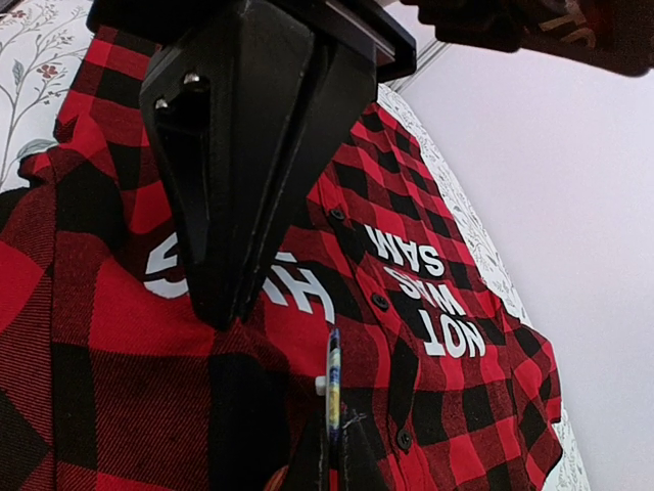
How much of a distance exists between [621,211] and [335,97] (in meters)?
0.57

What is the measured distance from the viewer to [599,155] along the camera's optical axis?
0.45 meters

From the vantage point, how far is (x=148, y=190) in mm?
162

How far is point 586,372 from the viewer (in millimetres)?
419

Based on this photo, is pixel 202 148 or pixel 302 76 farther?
pixel 202 148

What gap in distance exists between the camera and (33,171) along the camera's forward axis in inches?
3.99

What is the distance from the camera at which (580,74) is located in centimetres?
47.3

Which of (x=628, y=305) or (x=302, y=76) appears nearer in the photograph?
(x=302, y=76)

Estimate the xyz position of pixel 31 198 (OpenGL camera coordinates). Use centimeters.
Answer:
(-10.8, 1.6, -9.4)

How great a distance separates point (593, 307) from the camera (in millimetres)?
433

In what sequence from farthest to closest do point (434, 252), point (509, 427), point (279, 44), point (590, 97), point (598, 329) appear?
point (590, 97), point (598, 329), point (434, 252), point (509, 427), point (279, 44)

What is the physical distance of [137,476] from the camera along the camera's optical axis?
0.07 m

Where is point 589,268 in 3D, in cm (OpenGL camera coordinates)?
(41.6, -4.0, -44.8)

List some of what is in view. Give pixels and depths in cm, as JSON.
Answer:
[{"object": "brooch", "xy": [332, 382], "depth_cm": 8.1}]

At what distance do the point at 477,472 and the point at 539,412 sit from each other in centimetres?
14.1

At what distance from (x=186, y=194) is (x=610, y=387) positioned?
1.985 feet

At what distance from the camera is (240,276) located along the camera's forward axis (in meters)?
0.08

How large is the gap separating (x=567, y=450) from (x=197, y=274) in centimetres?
53.4
